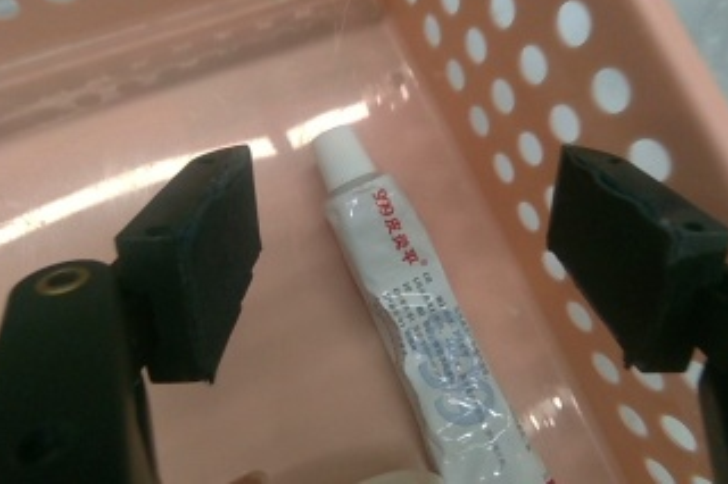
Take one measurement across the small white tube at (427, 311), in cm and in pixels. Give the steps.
Real span ≈ 2.2 cm
Endpoints: (382, 335), (453, 299)
Apparent span = √((453 - 382)² + (335 - 299)²) = 80 px
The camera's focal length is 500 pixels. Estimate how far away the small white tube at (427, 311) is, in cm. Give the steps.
Depth = focal length · real span / apparent span = 500 · 2.2 / 80 = 13.8 cm
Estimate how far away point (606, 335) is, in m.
0.124
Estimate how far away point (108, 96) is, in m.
0.144
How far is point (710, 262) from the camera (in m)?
0.068
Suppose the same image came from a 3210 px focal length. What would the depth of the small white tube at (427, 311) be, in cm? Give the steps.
Depth = focal length · real span / apparent span = 3210 · 2.2 / 80 = 88.3 cm
